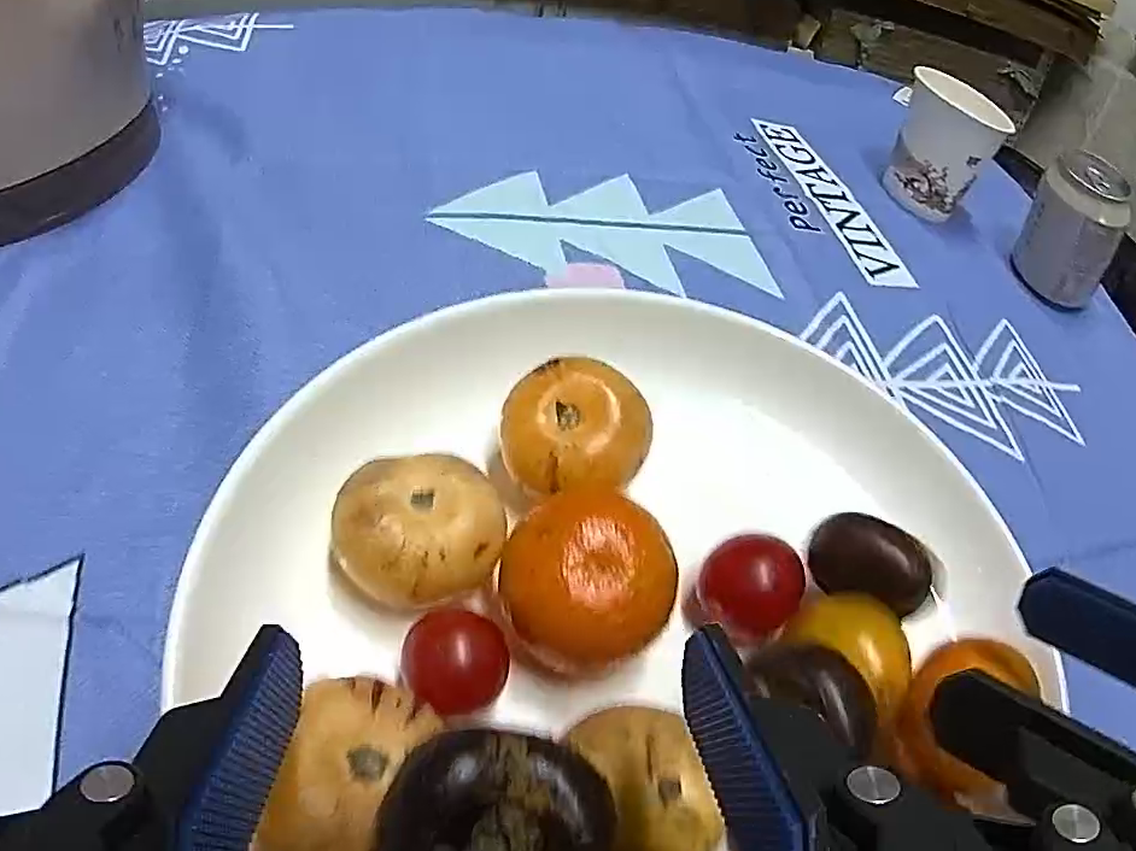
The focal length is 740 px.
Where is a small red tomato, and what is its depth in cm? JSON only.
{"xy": [454, 658], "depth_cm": 17.1}
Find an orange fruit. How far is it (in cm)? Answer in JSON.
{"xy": [587, 571], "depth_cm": 17.2}
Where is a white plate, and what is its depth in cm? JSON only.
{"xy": [768, 435], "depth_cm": 24.9}
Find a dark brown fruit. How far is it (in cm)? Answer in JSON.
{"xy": [862, 555], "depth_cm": 17.9}
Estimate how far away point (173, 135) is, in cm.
35.4
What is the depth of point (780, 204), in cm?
37.6
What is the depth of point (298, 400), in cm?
20.0
